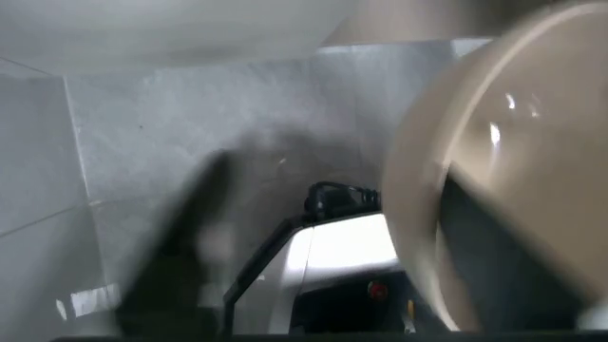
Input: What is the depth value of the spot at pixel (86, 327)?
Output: About 53.9 cm
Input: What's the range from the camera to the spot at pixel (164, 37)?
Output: About 35.9 cm
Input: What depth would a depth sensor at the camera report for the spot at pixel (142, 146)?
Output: About 60.6 cm
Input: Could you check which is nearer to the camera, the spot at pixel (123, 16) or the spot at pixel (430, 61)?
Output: The spot at pixel (123, 16)
